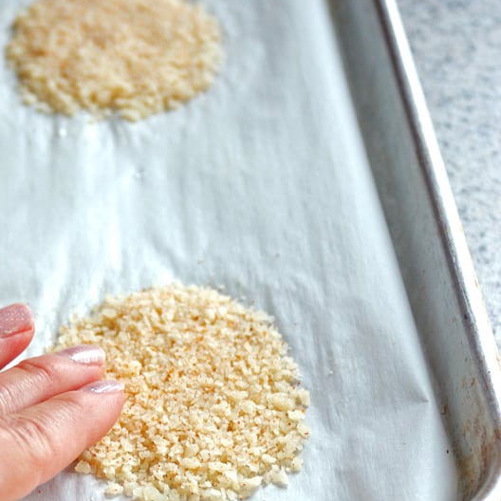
the grated parmesan cheese at (194, 398) span across (metres): 0.056
the grated parmesan cheese at (194, 398) depth (from camera) (metres): 0.335
